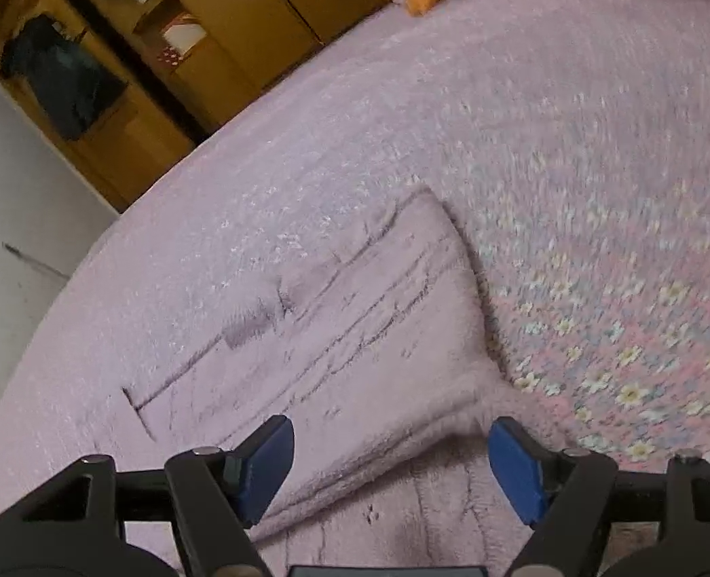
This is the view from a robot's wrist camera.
**Let me know the depth of pixel (313, 356). [cm] Just the number.**
29.5

**Are the camera and pixel (416, 538) separated by more than 7.3 cm? Return a boolean.**
True

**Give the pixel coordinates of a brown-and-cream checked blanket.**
No brown-and-cream checked blanket in this image

**I want to know how far the bed at (696, 222) is from the camera. [cm] Just the number.**
19.2

